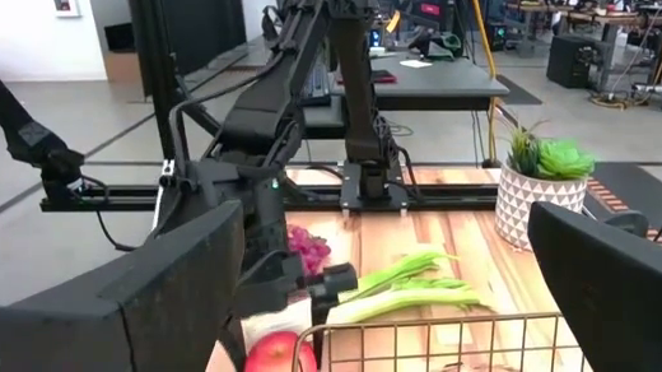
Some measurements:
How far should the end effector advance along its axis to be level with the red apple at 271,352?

21.0 centimeters

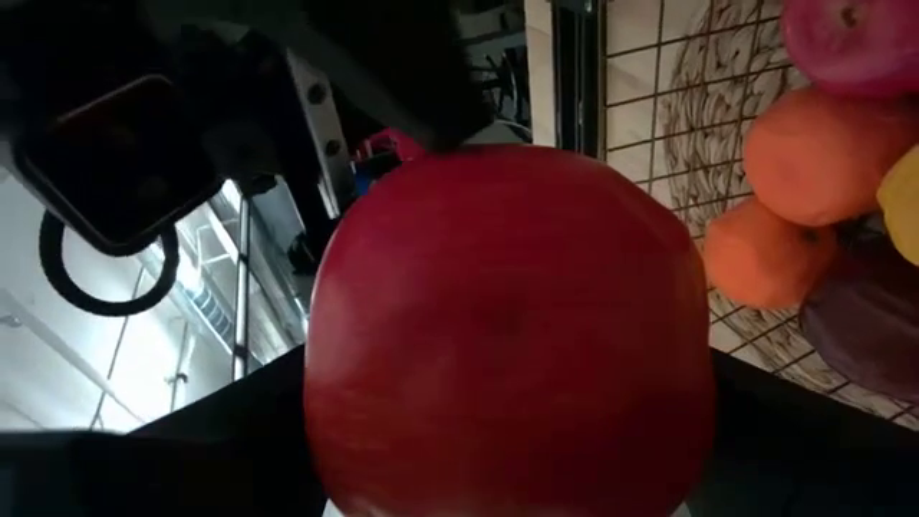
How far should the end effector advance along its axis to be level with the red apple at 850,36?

10.7 centimeters

